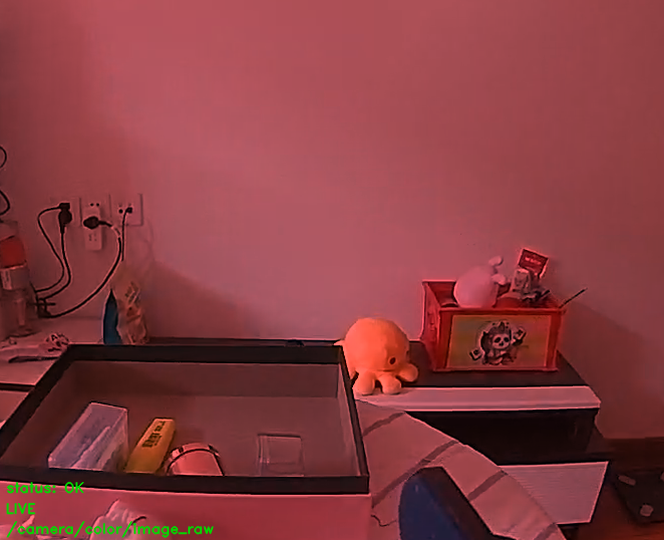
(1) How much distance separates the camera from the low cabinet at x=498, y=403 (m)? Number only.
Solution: 1.30
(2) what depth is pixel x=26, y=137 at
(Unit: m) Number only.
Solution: 1.48
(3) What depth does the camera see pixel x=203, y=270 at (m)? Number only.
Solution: 1.59
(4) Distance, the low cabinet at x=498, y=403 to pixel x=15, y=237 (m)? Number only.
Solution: 1.27
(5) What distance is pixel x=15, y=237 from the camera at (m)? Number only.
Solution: 1.47
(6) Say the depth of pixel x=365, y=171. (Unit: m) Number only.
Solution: 1.55
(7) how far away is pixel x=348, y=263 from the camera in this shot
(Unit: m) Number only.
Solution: 1.60
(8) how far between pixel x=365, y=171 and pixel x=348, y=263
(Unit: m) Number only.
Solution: 0.24
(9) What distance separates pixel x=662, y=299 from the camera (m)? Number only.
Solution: 1.66
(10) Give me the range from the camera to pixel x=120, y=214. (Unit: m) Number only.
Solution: 1.55
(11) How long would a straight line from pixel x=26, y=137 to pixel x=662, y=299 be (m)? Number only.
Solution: 1.86
